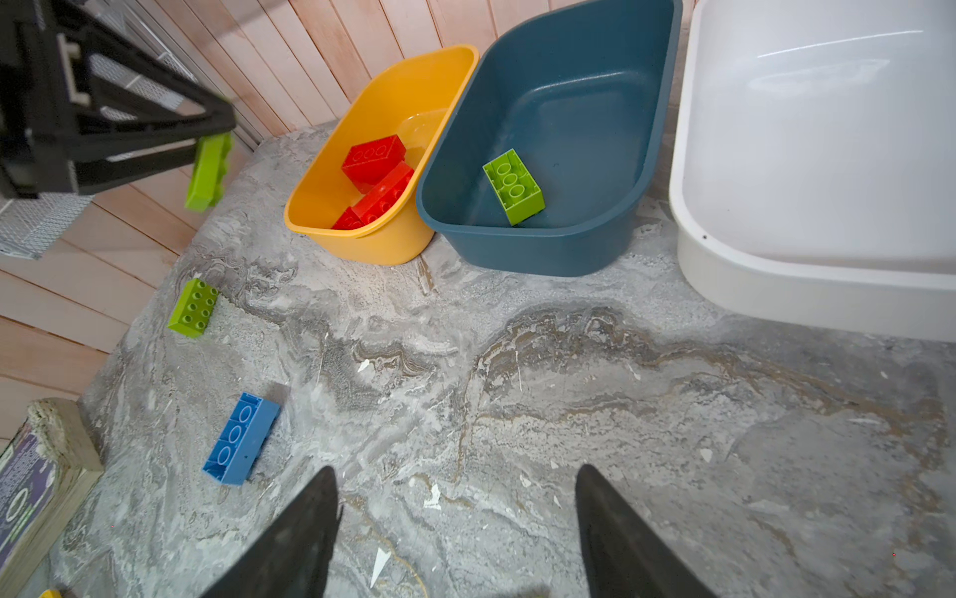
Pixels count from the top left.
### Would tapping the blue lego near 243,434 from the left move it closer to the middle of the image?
yes

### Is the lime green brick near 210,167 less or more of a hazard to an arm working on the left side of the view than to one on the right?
more

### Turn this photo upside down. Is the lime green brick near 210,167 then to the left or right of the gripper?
right

